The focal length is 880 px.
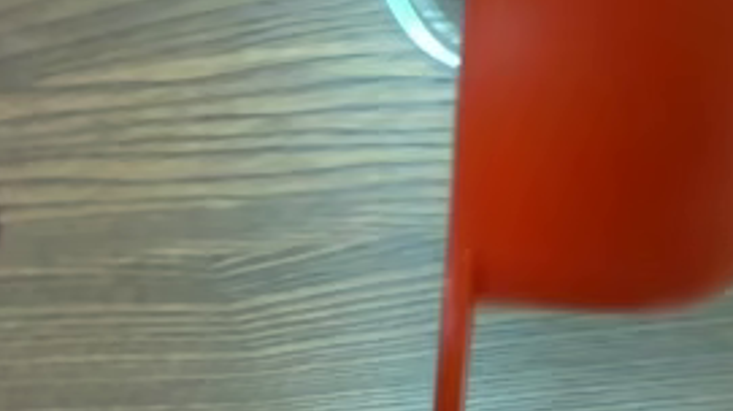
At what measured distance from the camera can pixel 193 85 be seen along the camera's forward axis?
31.9 centimetres

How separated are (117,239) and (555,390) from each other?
0.174 m

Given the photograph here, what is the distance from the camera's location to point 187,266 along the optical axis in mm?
339

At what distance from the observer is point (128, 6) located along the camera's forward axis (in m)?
0.316

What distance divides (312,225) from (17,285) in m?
0.123

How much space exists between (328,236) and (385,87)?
0.059m

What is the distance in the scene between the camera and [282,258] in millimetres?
329

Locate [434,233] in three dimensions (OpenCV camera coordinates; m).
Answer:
(0.025, 0.010, 0.313)

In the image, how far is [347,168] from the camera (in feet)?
1.030

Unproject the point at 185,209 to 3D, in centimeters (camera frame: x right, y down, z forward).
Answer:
(-6.6, 0.1, 33.2)

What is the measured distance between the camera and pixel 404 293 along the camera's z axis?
1.055 ft

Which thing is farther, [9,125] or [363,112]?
[9,125]

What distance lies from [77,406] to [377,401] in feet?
0.408

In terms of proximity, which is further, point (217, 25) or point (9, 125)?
point (9, 125)

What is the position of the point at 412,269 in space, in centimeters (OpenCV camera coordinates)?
(1.7, 2.3, 31.8)

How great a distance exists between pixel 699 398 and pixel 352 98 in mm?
164

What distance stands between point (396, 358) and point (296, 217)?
64 mm

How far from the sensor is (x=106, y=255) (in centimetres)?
34.5

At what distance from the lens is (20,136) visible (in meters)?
0.339

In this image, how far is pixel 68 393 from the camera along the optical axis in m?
0.366
